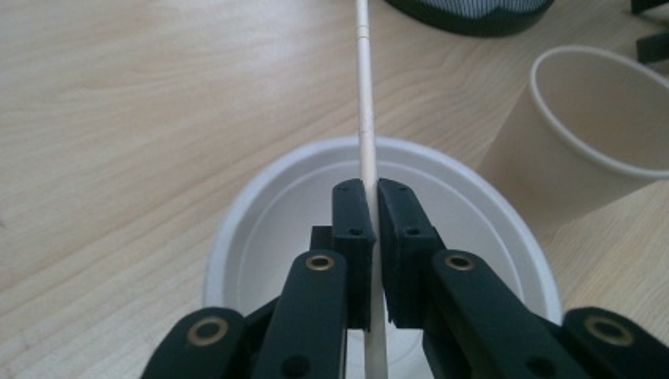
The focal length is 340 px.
The depth of the spot at (186, 24) is 256 millimeters.
The depth of the spot at (149, 103) is 213 millimeters.
The depth of the spot at (16, 86) is 206 millimeters.
The depth of the spot at (568, 177) is 138 millimeters.
The depth of the spot at (589, 243) is 204 millimeters.
